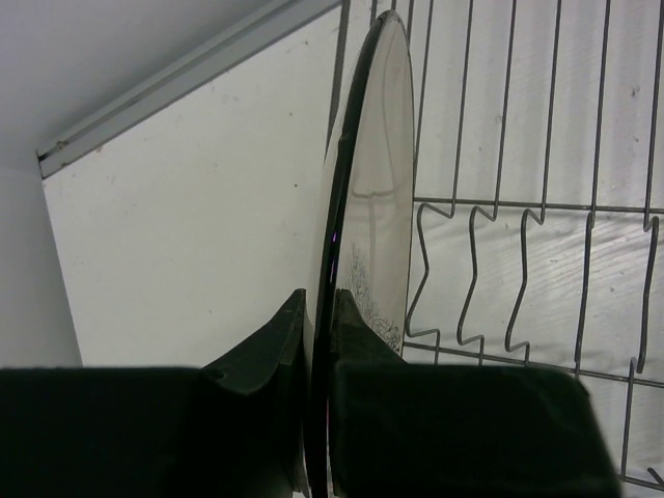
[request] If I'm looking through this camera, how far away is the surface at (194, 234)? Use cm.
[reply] The depth is 38.7 centimetres.
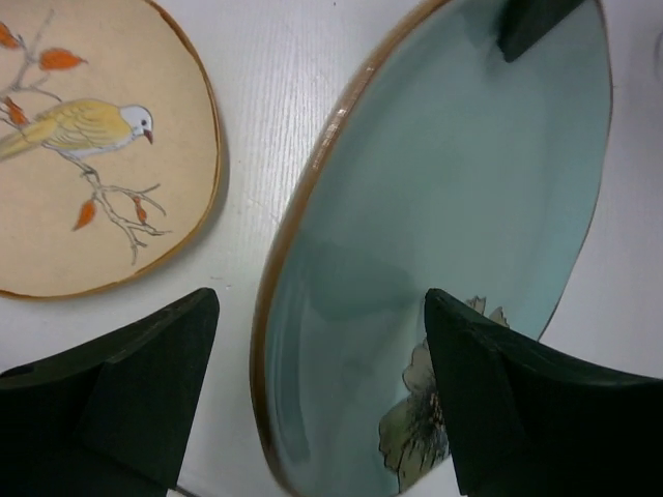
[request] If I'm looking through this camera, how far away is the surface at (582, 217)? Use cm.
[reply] The depth is 19.3 centimetres.
